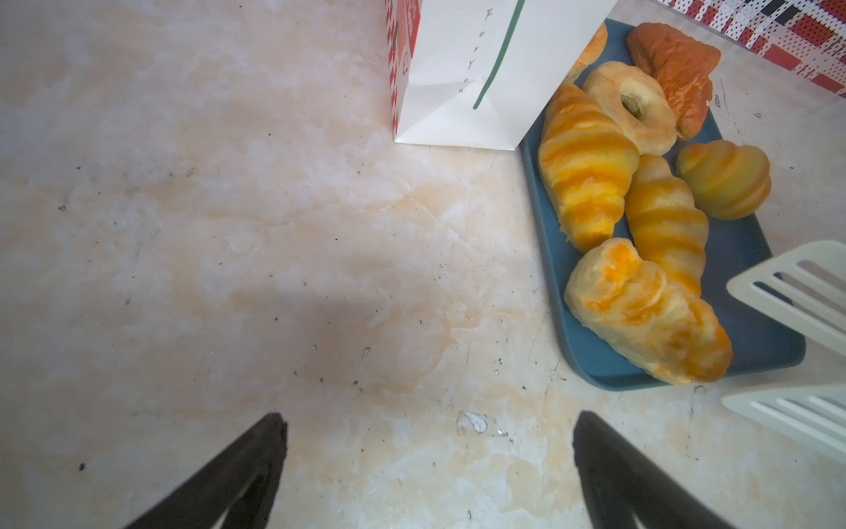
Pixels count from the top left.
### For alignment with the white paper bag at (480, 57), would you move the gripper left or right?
right

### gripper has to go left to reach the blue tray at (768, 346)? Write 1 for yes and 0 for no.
0

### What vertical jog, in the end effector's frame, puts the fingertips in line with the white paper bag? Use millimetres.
109 millimetres up

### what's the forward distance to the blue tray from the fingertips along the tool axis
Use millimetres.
151 millimetres

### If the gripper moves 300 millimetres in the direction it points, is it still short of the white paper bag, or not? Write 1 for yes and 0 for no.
0

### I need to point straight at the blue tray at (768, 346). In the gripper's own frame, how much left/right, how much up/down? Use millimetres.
322 millimetres right, 105 millimetres down

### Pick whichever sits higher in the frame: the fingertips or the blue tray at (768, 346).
the blue tray at (768, 346)

